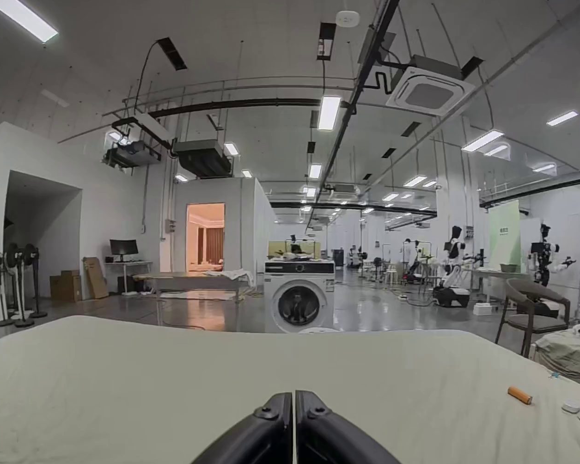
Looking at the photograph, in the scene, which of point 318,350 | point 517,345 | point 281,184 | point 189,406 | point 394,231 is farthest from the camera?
point 281,184

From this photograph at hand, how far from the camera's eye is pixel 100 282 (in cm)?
471.6

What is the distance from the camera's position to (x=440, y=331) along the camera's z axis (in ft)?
3.229

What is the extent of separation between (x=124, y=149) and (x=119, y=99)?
6.439 feet

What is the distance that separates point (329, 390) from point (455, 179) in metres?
7.722

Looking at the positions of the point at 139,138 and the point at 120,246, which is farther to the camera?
the point at 139,138

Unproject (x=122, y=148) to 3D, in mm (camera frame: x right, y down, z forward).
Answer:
(-4014, -2185, 5433)

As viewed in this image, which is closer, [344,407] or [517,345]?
[344,407]

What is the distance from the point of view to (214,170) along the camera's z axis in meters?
6.766

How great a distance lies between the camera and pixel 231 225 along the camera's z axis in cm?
719.5

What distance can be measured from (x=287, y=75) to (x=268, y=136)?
331.7cm

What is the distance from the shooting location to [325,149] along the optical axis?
9.182m

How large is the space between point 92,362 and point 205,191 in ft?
23.220

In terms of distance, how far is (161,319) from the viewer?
88.43 inches

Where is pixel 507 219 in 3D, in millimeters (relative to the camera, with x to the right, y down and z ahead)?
(4372, -477, 4167)

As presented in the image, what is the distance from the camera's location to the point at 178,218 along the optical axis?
7131 mm

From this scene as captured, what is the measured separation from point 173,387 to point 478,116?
8992 millimetres

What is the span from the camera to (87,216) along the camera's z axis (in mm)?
4661

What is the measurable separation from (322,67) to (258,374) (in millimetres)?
6442

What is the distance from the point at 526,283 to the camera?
1726mm

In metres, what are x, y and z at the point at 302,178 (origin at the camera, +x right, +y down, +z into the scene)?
(0.444, -1.892, 9.198)

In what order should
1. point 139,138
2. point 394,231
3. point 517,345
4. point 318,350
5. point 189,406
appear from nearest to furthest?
1. point 189,406
2. point 318,350
3. point 517,345
4. point 139,138
5. point 394,231

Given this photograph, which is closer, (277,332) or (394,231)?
(277,332)
